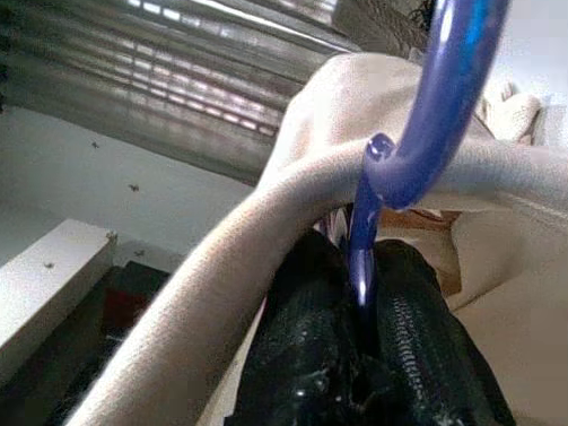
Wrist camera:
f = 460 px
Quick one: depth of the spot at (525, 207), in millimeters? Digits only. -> 77
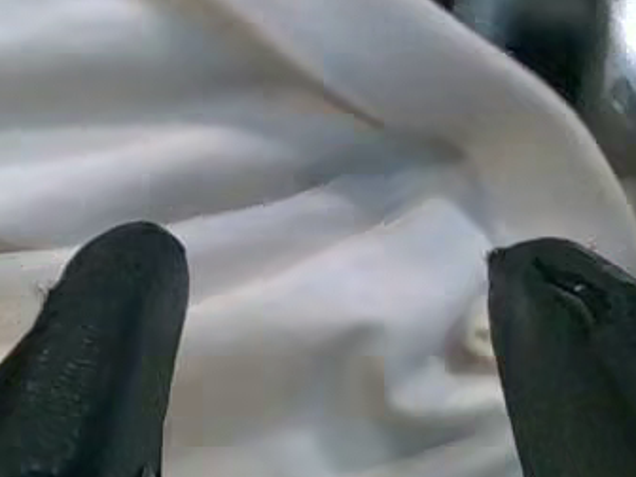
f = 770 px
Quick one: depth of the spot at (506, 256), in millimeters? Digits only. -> 98
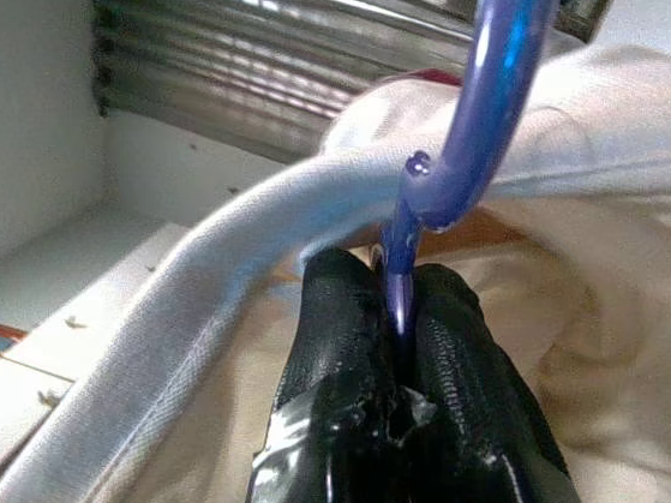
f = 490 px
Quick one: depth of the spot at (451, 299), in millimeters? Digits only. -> 74
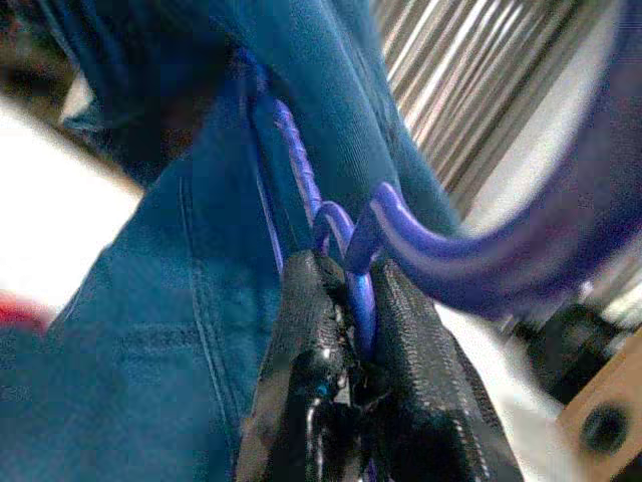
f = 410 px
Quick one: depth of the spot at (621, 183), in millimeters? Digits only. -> 54
